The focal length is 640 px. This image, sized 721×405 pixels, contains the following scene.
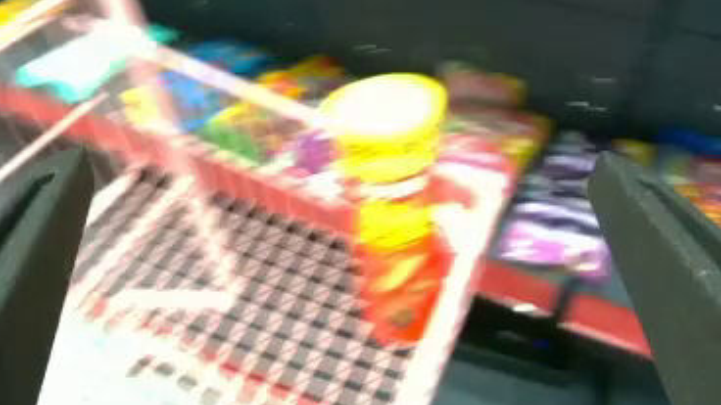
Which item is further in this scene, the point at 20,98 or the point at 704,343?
the point at 20,98

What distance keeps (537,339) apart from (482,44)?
48.4cm

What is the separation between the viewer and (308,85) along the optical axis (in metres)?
0.93

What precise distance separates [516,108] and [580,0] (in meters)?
0.17

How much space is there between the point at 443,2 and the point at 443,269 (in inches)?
19.46

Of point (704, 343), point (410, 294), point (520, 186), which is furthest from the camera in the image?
point (520, 186)

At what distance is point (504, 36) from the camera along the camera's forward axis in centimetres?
86.2

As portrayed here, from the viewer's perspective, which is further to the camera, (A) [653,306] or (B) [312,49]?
(B) [312,49]

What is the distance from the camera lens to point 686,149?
2.685ft

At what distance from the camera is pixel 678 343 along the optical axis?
10.3 cm

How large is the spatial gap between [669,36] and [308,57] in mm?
487

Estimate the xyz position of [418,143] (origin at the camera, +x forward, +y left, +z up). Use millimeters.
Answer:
(402, -36, 36)

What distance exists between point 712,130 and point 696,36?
5.15 inches

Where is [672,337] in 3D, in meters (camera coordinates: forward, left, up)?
(0.104, -0.048, -0.021)

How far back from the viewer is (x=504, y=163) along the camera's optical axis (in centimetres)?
78.5

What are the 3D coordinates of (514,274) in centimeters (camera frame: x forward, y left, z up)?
(71.1, -16.7, -7.9)

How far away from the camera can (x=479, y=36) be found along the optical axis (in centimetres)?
87.4

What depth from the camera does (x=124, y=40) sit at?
22.89 inches

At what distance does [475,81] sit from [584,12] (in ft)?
0.55

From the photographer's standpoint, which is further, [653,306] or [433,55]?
[433,55]

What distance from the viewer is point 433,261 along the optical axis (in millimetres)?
476

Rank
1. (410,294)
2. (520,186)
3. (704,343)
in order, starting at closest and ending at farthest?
(704,343), (410,294), (520,186)

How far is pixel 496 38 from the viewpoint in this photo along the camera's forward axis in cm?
86.8
